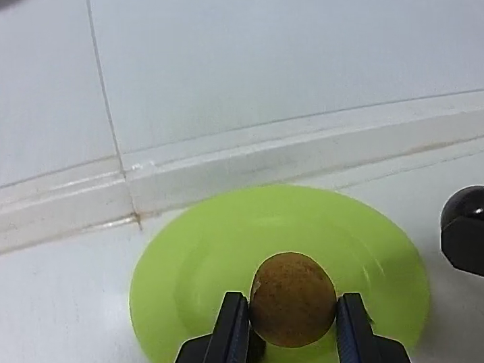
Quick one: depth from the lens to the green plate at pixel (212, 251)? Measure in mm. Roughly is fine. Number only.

333

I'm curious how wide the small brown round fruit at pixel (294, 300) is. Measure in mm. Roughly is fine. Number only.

25

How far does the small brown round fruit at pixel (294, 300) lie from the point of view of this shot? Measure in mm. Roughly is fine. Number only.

116

